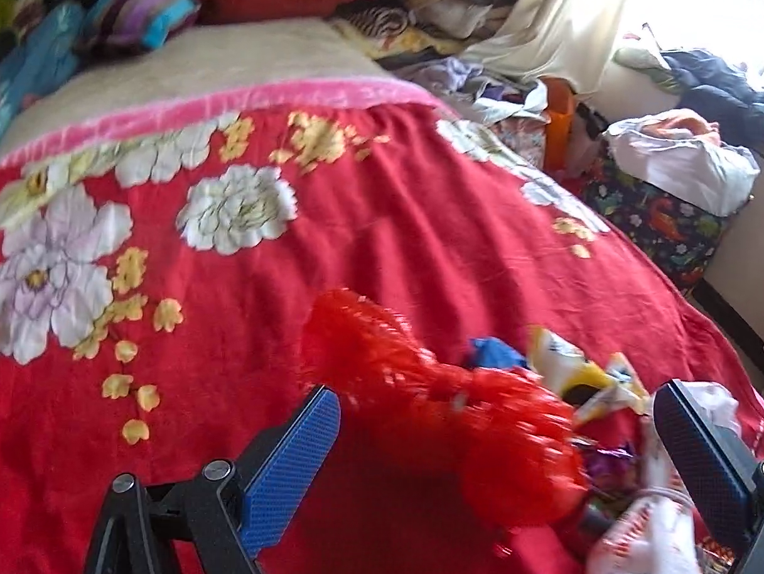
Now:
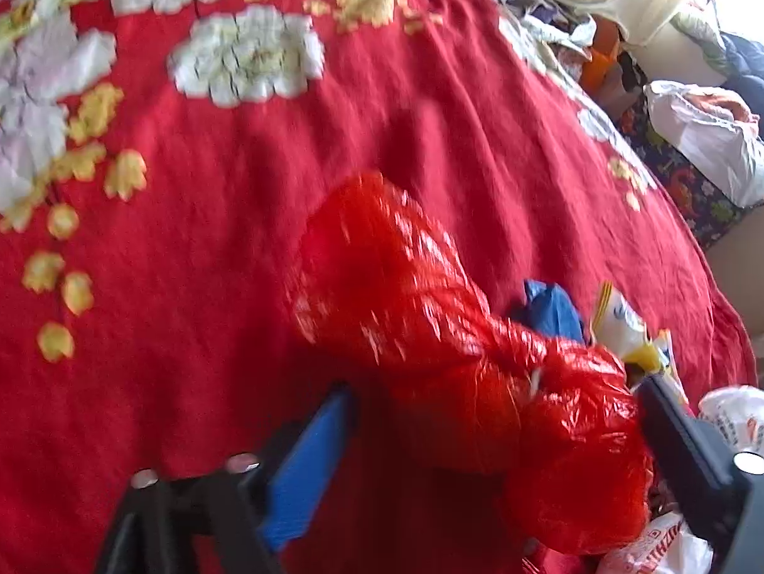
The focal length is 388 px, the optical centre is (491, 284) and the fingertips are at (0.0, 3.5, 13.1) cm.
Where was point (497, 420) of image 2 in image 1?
[428, 430]
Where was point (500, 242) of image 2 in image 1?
[451, 316]
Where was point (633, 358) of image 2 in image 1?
[579, 380]
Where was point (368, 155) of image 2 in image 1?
[340, 272]
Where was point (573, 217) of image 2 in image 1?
[517, 280]
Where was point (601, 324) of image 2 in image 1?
[539, 358]
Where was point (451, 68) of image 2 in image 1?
[398, 182]
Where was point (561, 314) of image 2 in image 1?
[498, 355]
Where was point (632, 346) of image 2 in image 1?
[570, 369]
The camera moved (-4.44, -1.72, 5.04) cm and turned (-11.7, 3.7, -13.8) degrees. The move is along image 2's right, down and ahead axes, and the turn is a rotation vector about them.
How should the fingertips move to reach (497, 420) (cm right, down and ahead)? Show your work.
In image 1: (428, 430)
Lens distortion: small
With the camera's turn undone = (428, 430) rotated by (11.7, -3.7, 13.8) degrees = (383, 326)
Parallax in x = 383 − 497 = -114 px
Pixels from centre = 383 − 491 = -108 px
Depth = (focal length × move right − pixels from centre × move ahead) ÷ parallax = (388 × (-4.44) − (-108) × 5.04) ÷ (-114) = (-1722.72 − (-544.32)) ÷ (-114) = -1178.4 ÷ (-114) = 10.3 cm
Right of the camera ≈ 0.2 cm
Down from the camera ≈ 3.8 cm
From the fingertips = (right, down, depth) − fingertips = (0.2, 3.8, 10.3) − (0.0, 3.5, 13.1) = (0.2, 0.3, -2.8) cm
Between the fingers? maybe
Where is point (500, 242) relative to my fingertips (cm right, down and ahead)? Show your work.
In image 1: (451, 316)
Lens distortion: small
With the camera's turn undone = (451, 316) rotated by (11.7, -3.7, 13.8) degrees = (428, 223)
Parallax in x = 428 − 500 = -72 px
Pixels from centre = 428 − 491 = -63 px
Depth = (focal length × move right − pixels from centre × move ahead) ÷ parallax = (388 × (-4.44) − (-63) × 5.04) ÷ (-72) = (-1722.72 − (-317.52)) ÷ (-72) = -1405.2 ÷ (-72) = 19.5 cm
Right of the camera = (x − centre x) × depth ÷ focal length = (500 − 491) × 19.5 ÷ 388 = 0.5 cm
Down from the camera = (y − centre y) × depth ÷ focal length = (242 − 284) × 19.5 ÷ 388 = -2.1 cm
From the fingertips = (right, down, depth) − fingertips = (0.5, -2.1, 19.5) − (0.0, 3.5, 13.1) = (0.5, -5.6, 6.4) cm
Between the fingers? no
